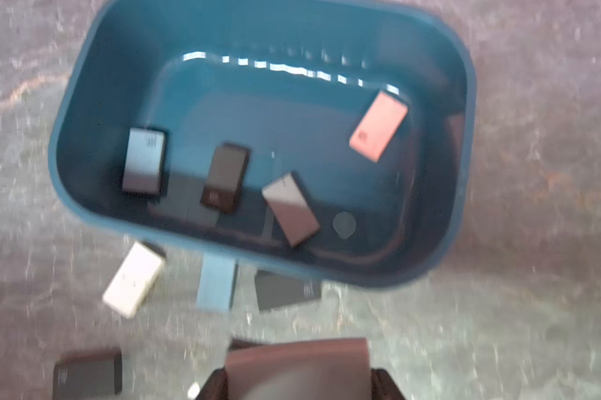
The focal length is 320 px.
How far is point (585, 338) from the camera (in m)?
0.214
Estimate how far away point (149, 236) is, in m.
0.177
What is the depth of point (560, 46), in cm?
25.5
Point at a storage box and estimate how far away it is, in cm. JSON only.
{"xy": [271, 19], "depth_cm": 22.2}
